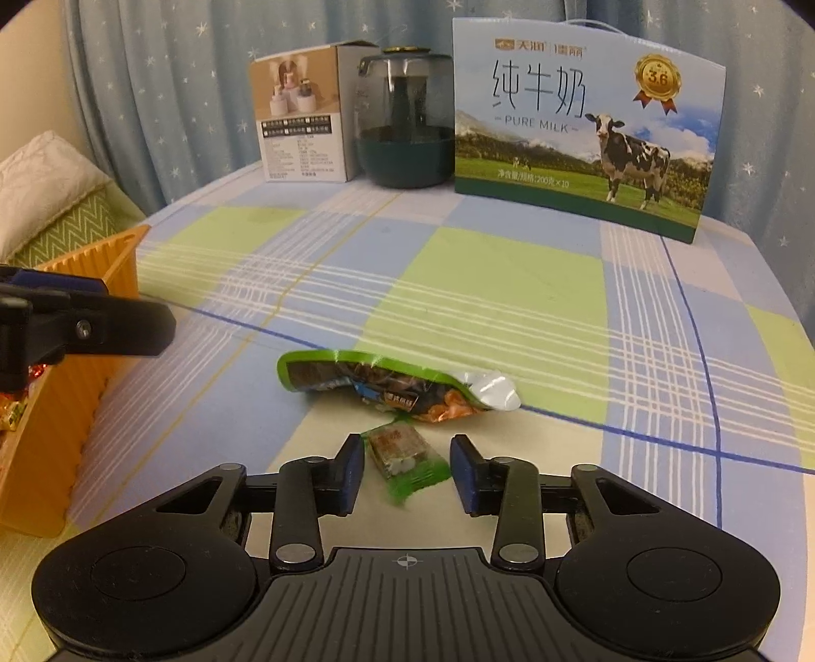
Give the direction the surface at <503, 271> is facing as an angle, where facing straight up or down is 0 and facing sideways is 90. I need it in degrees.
0°
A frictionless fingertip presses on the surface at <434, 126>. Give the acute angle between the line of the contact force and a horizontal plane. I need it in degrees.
7°
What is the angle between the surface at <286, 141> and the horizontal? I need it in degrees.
87°
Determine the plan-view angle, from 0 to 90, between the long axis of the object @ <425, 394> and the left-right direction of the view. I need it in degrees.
8°
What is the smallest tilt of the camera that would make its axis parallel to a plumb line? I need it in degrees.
48°
